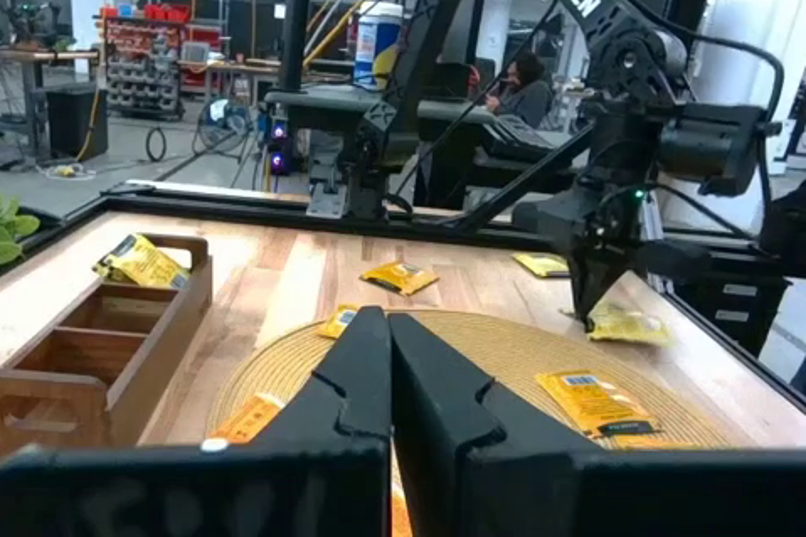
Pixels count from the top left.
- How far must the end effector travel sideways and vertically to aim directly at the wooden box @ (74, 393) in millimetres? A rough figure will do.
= left: 153 / down: 119
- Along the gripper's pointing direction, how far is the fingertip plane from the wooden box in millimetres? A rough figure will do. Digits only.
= 145
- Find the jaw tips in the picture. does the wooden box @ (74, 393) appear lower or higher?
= lower
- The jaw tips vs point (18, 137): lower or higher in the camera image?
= lower
